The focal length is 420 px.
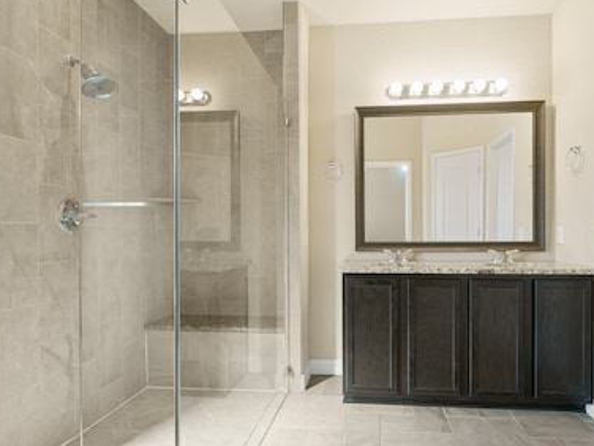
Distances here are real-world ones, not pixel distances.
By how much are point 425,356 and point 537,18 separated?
8.49ft

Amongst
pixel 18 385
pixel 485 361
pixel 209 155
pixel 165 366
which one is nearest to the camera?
pixel 165 366

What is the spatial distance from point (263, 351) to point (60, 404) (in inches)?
39.7

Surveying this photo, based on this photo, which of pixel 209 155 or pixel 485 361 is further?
pixel 485 361

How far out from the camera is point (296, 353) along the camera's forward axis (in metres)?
2.82

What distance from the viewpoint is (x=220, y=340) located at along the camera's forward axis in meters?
1.84

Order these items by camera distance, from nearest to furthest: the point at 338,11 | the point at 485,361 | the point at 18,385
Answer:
1. the point at 18,385
2. the point at 485,361
3. the point at 338,11

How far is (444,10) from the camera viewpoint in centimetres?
293

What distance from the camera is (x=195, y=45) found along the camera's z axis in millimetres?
1511

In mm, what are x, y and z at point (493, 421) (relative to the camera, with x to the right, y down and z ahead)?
(1153, 1154, 2296)

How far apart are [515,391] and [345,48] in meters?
2.69

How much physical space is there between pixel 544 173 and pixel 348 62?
1.68 m

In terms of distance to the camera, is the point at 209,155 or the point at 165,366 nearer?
the point at 165,366

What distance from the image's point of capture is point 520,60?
2.97 metres

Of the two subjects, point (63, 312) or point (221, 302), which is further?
point (63, 312)

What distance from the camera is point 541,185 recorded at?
288cm

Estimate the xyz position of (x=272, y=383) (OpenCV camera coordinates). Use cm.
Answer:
(-13, 100, 259)

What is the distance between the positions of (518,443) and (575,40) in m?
2.48

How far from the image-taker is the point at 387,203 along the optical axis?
10.2 feet

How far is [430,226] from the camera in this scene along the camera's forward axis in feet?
9.99

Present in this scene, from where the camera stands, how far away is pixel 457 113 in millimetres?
3037

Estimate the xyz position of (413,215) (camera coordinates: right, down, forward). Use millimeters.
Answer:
(895, -52, 3071)

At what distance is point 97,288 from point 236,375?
863 millimetres
